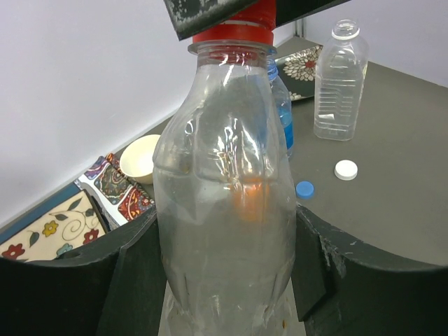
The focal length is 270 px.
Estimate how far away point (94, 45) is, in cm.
57.6
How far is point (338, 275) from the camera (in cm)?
7.2
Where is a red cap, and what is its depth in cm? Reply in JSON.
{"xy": [260, 14], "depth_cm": 9.1}
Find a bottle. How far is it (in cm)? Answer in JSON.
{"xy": [341, 66], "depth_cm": 44.5}
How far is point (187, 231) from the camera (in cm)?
9.5
